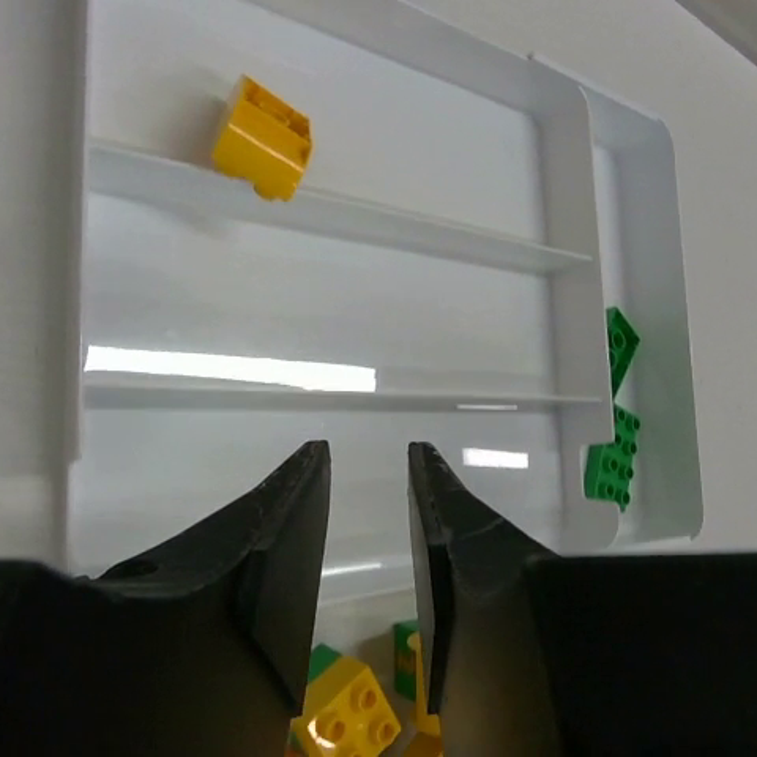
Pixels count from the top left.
Q: Treated as a south-up map, would the green brick seen at 402,630 lie to the south of the small yellow lego seen at 262,149?
A: no
Q: Suppose another picture is butted against this photo's right edge. Is the small yellow lego seen at 262,149 nearer that shared border than the opposite edge?
A: no
Q: If the arm adds an item to the left end of the row formed by the green brick seen at 402,630 and the small yellow lego seen at 262,149, which one does it go next to, the small yellow lego seen at 262,149 or the green brick seen at 402,630?
A: the small yellow lego
